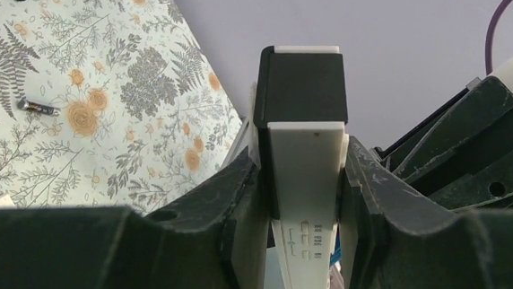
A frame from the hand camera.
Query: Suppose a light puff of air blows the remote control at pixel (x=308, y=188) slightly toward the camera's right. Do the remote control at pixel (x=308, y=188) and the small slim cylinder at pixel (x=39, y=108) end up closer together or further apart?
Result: Further apart.
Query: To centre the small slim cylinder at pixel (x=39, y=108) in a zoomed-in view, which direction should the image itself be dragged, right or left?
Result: Right.
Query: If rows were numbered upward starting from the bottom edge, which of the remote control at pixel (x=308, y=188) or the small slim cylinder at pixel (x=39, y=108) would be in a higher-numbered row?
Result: The small slim cylinder.
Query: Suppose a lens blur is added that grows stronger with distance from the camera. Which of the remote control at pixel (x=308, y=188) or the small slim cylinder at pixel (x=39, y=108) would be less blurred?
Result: The remote control.
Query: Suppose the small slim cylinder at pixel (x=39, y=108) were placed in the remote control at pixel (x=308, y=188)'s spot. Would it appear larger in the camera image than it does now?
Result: Yes.
